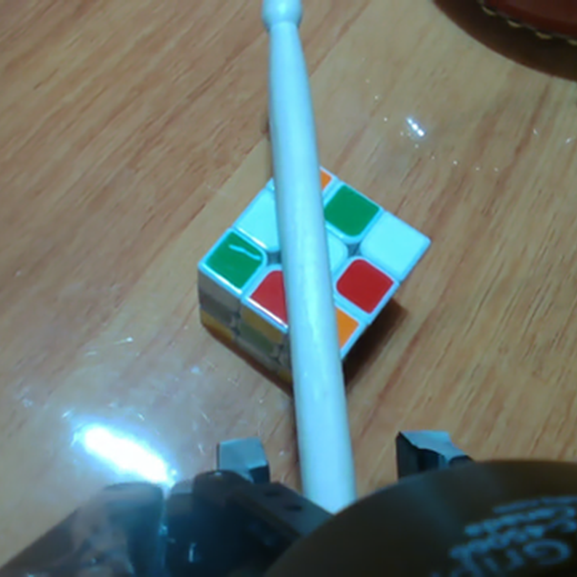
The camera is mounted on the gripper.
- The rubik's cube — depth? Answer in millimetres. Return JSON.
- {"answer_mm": 234}
